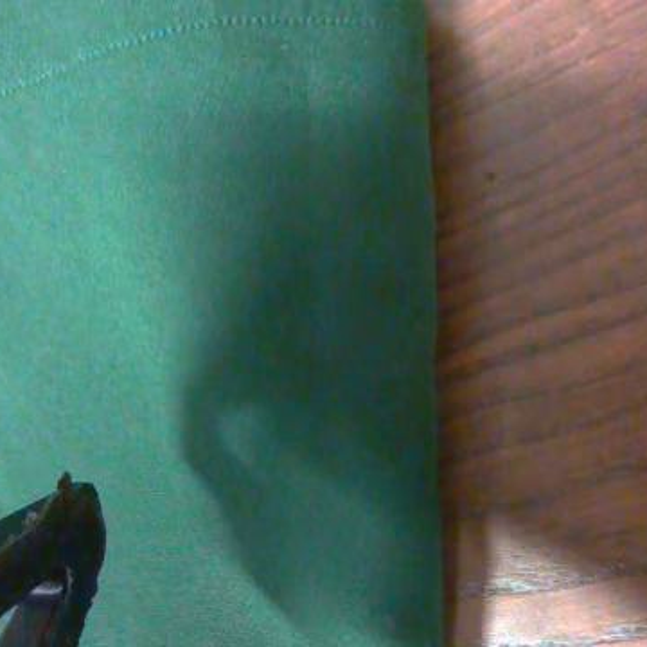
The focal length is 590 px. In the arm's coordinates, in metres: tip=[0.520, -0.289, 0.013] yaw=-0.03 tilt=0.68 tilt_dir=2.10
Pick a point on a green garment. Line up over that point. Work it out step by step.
Green garment: pixel (130, 263)
Where the gripper would land: (430, 512)
Gap right in the image ≈ -0.070 m
Gap up in the image ≈ 0.053 m
Image right, in the arm's axes = (cos(yaw), sin(yaw)) = (cos(-0.03), sin(-0.03)) = (1.000, -0.030)
Image up, in the arm's axes = (-sin(yaw), cos(yaw)) = (0.030, 1.000)
Move = gap right * image right + gap up * image up = -0.070 * (1.000, -0.030) + 0.053 * (0.030, 1.000) = (-0.068, 0.055) m
Goal = tip + move = (0.520, -0.289) + (-0.068, 0.055) = (0.452, -0.234) m
Length of the move = sqrt((-0.068)^2 + 0.055^2) = 0.087 m
Lined up to begin with (within 0.02 m)? 0.087 >= 0.02, so no
